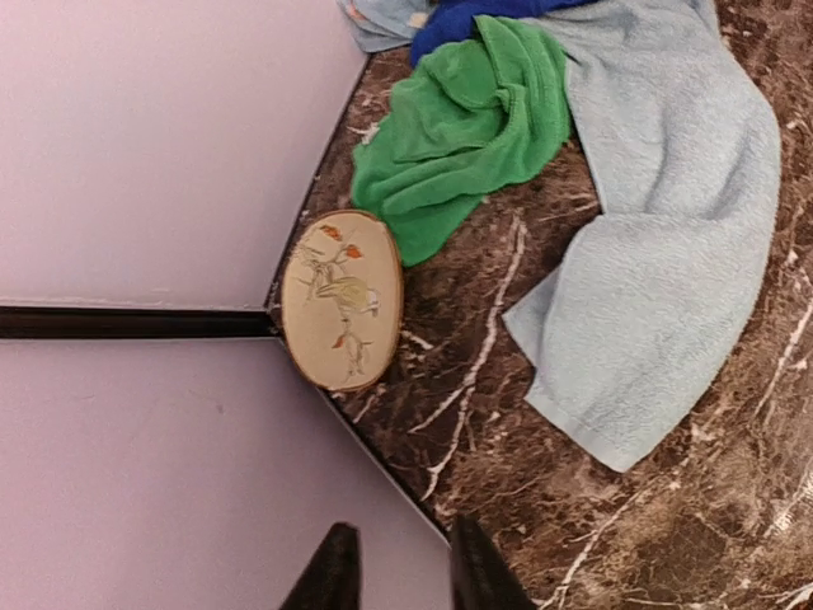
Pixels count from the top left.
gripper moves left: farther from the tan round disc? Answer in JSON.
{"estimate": false}

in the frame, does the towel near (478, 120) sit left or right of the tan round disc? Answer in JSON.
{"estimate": "right"}

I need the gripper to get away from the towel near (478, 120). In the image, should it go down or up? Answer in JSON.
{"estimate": "down"}

